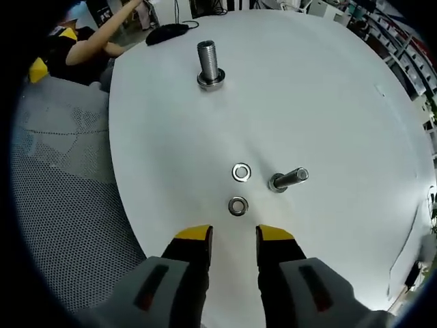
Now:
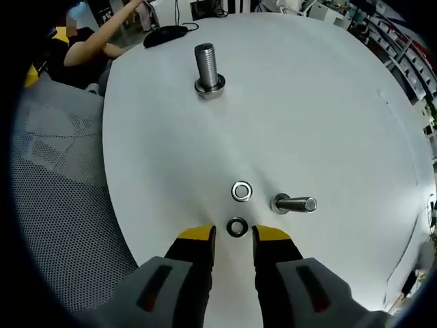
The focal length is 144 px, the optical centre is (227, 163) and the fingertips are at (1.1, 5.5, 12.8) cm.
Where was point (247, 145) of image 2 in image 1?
[245, 131]
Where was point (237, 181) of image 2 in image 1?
[237, 163]
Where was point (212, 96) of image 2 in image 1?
[213, 88]
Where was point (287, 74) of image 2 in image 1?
[283, 67]
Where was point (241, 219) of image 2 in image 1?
[242, 198]
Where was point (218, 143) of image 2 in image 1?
[219, 130]
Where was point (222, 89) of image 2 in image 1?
[222, 82]
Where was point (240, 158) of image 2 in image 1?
[239, 143]
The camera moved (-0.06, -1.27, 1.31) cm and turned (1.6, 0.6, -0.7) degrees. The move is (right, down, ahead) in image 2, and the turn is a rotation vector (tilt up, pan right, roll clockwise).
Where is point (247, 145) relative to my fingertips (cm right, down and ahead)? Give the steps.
Match in image 1: (245, 131)
Lens distortion: small
Corrected for the turn = (245, 131) rotated by (-1.6, -0.6, 0.7) degrees = (244, 135)
Disparity in y = 135 − 145 = -10 px
Pixels from centre = 135 − 163 = -28 px
Depth = (focal length × move down − pixels from centre × move ahead) / disparity = (144 × (-1.27) − (-28) × 1.31) / (-10) = (-182.88 − (-36.68)) / (-10) = -146.2 / (-10) = 14.6 cm
Right of the camera = (x − centre x) × depth / focal length = (247 − 227) × 14.6 / 144 = 2.0 cm
Down from the camera = (y − centre y) × depth / focal length = (145 − 163) × 14.6 / 144 = -1.8 cm
From the fingertips = (right, down, depth) − fingertips = (2.0, -1.8, 14.6) − (1.1, 5.5, 12.8) = (0.9, -7.3, 1.8) cm
Would closing now pinch that exact spot? no
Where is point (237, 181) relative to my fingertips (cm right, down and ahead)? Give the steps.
Match in image 1: (237, 163)
Lens distortion: small
Corrected for the turn = (237, 163) rotated by (-1.6, -0.6, 0.7) degrees = (235, 167)
Disparity in y = 167 − 181 = -14 px
Pixels from centre = 167 − 163 = 4 px
Depth = (focal length × move down − pixels from centre × move ahead) / disparity = (144 × (-1.27) − 4 × 1.31) / (-14) = (-182.88 − 5.24) / (-14) = -188.12 / (-14) = 13.4 cm
Right of the camera = (x − centre x) × depth / focal length = (237 − 227) × 13.4 / 144 = 0.9 cm
Down from the camera = (y − centre y) × depth / focal length = (181 − 163) × 13.4 / 144 = 1.7 cm
From the fingertips = (right, down, depth) − fingertips = (0.9, 1.7, 13.4) − (1.1, 5.5, 12.8) = (-0.2, -3.8, 0.6) cm
Would closing now pinch that exact spot? no
